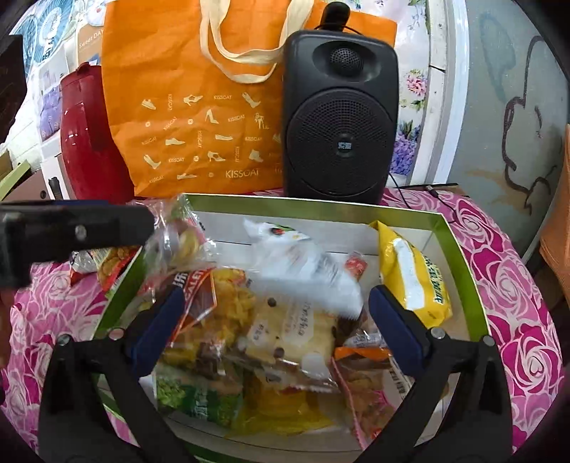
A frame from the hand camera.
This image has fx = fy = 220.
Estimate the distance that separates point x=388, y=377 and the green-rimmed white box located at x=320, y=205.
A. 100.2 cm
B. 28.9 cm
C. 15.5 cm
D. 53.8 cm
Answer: C
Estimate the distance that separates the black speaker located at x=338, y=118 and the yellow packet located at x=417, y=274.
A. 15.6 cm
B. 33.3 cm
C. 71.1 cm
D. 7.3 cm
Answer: A
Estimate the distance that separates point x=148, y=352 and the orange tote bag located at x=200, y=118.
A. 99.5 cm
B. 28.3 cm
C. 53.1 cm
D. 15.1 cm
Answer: B
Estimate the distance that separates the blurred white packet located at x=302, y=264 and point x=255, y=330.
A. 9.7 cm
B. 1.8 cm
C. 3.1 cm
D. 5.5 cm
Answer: D
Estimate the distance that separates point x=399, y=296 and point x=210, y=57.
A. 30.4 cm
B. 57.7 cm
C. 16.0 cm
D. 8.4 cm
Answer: A
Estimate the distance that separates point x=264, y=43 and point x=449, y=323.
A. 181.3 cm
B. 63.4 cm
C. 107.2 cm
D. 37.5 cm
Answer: D
